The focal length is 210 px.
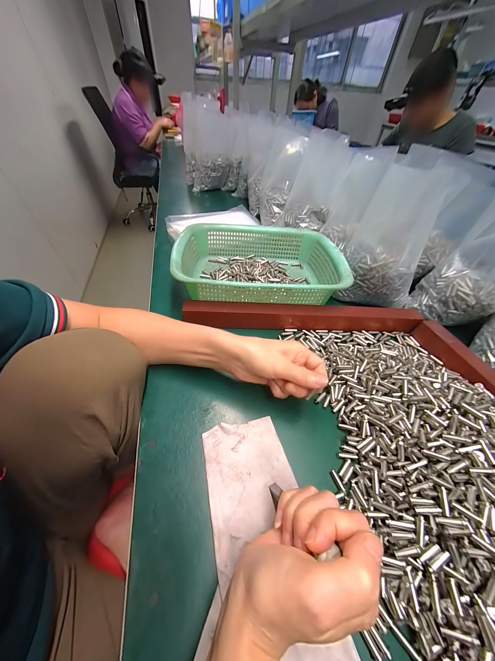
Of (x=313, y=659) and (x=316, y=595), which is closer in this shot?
(x=316, y=595)

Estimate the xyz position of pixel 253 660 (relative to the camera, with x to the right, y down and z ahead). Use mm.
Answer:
(3, 174, 112)

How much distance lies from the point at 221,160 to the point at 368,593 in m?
1.004

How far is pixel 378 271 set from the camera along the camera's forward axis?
0.356 m

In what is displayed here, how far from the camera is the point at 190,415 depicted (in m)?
0.256

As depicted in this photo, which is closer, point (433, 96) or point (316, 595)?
point (316, 595)

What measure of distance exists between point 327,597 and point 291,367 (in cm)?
15.3

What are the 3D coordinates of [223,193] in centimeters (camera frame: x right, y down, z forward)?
(-9.5, -53.4, 83.2)

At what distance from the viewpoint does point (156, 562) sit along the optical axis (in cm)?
17.5

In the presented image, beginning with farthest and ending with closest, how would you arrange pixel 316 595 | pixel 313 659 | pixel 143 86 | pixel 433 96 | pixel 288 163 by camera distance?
pixel 143 86, pixel 433 96, pixel 288 163, pixel 313 659, pixel 316 595

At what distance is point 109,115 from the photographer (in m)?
1.477

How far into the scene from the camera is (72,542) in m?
0.309

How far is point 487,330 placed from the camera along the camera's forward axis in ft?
1.076

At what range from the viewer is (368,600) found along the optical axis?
0.102 meters

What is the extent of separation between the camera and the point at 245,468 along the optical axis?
22.3cm

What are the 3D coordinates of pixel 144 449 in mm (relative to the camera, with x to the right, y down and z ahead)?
(-111, 128, 228)

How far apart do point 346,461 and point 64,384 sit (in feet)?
0.929

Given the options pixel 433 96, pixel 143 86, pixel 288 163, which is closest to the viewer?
pixel 288 163

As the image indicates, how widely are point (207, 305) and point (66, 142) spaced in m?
2.187

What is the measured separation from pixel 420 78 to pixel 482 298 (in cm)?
115.3

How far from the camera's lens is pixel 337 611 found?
102 millimetres

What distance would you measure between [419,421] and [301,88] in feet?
7.385

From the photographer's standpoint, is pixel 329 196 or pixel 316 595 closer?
pixel 316 595
